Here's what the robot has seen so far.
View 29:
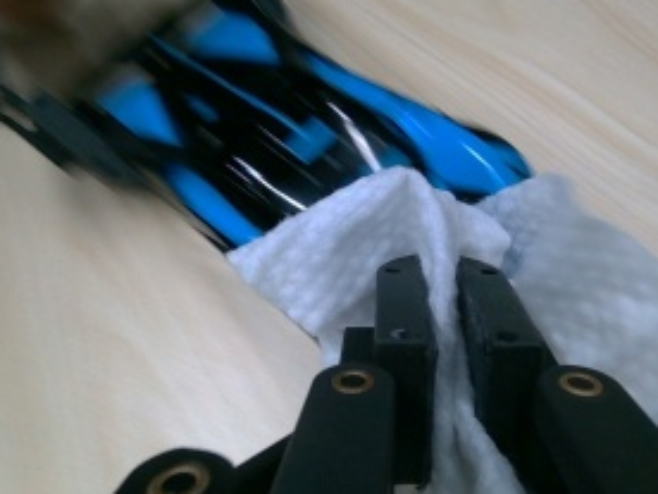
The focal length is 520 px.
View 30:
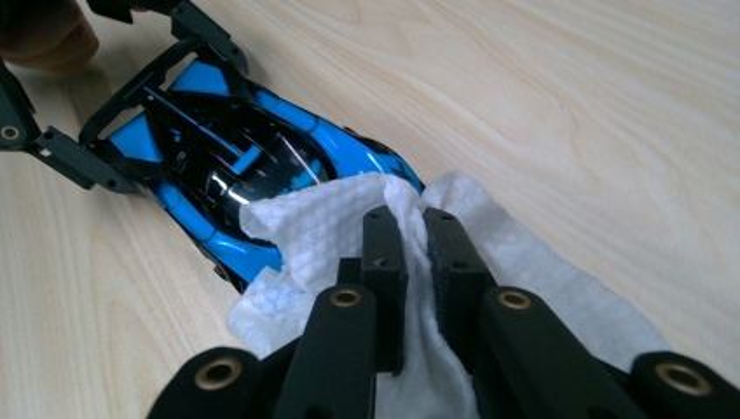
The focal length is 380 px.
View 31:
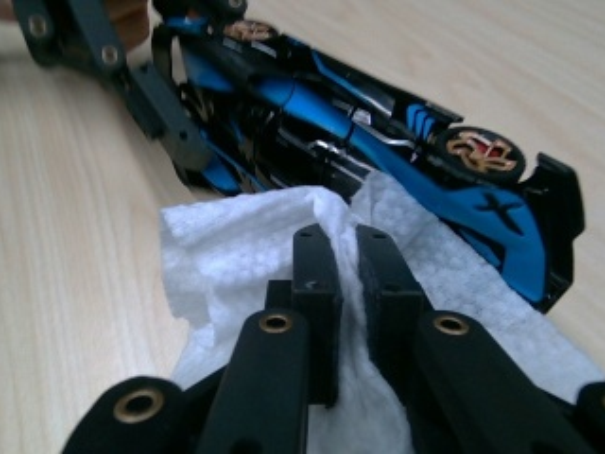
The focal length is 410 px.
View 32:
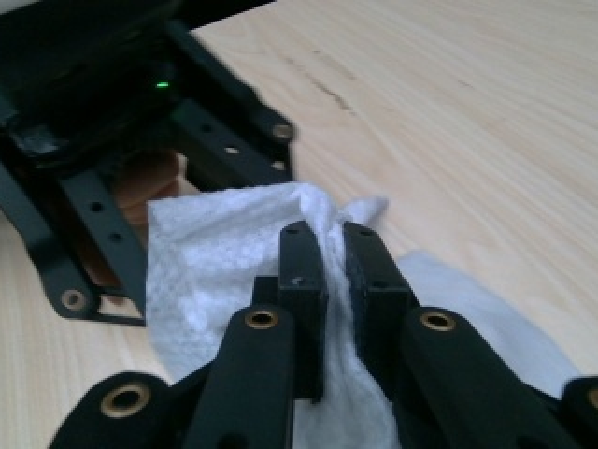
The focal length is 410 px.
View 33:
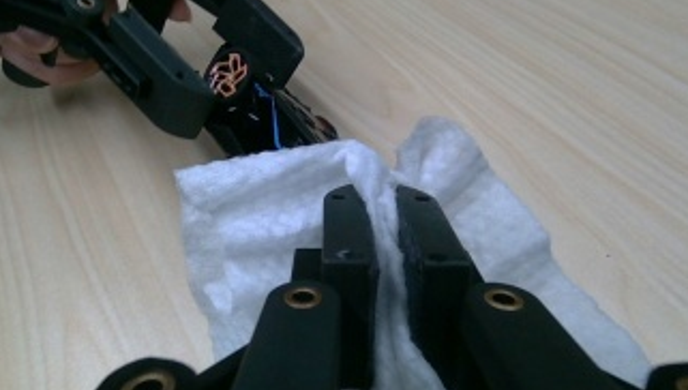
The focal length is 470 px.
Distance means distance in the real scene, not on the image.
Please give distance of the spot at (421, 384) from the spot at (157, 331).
Approx. 12.9 centimetres
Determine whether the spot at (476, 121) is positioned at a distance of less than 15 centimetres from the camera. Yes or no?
No
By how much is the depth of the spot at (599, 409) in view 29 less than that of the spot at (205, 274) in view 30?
9.0 centimetres
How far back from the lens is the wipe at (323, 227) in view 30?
Approx. 9.7 centimetres
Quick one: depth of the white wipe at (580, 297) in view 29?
Approx. 9.9 centimetres
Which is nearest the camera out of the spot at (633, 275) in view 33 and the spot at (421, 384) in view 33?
The spot at (421, 384) in view 33
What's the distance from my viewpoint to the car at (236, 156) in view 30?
Approx. 13.5 centimetres
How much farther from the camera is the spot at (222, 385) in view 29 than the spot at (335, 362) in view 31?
6.1 centimetres
